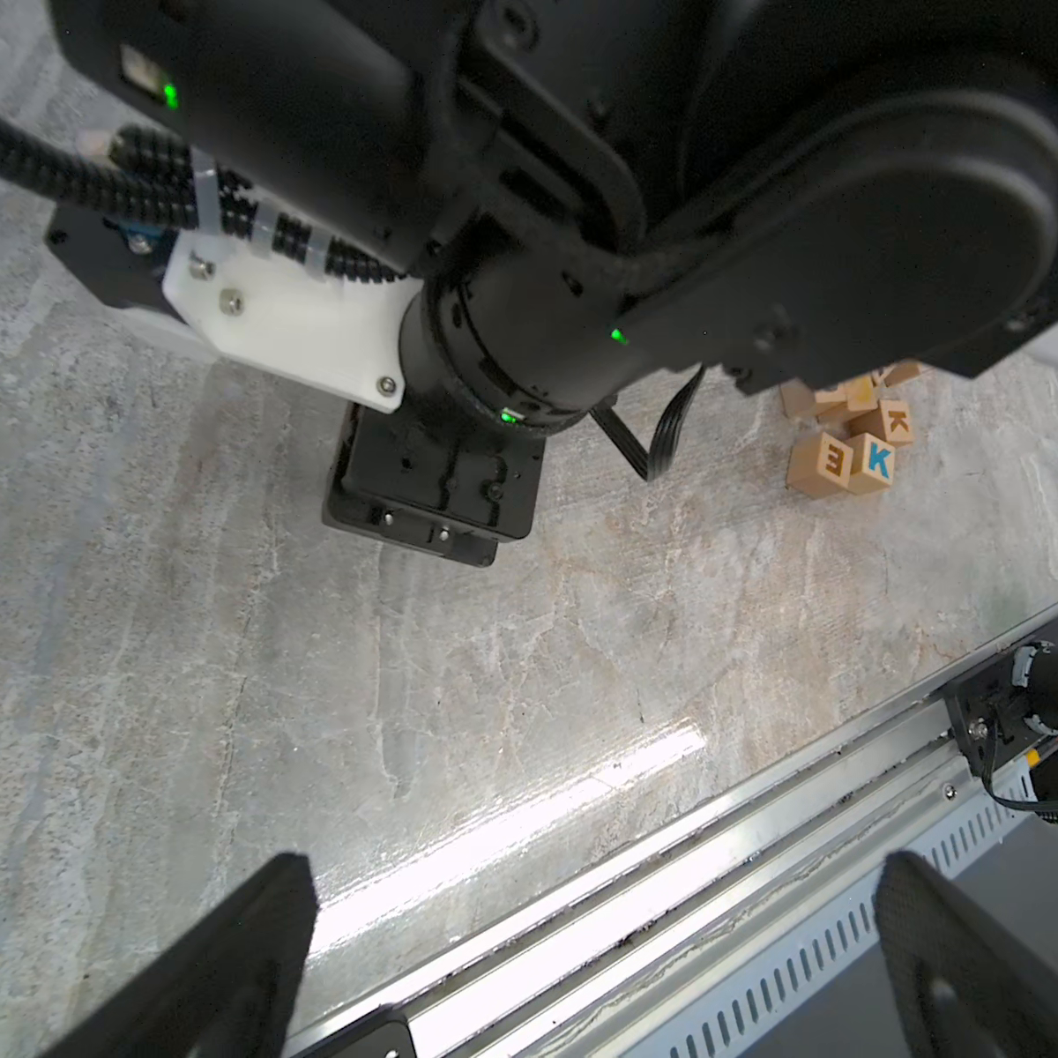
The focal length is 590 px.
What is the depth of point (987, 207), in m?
0.07
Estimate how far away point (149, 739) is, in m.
0.25
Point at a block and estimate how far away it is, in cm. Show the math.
Location: (820, 457)
Endpoints: (815, 497), (824, 433)
Size in the image = sqrt((824 - 815)^2 + (497 - 433)^2) = 65 px
True size: about 4.2 cm
Distance = focal length * true size / size in the image = 590 * 4.2 / 65 = 38.1 cm
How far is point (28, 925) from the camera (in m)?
0.23
